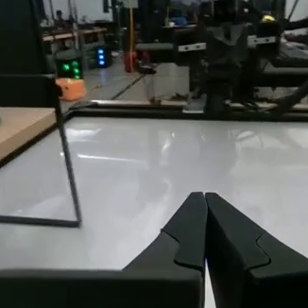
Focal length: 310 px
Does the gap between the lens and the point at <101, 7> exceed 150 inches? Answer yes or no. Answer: Yes
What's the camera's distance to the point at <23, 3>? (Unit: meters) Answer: 1.764 meters
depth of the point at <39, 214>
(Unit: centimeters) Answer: 39.7 centimeters
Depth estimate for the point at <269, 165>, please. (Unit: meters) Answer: 0.479 meters
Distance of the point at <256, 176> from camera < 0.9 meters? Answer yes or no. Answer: Yes
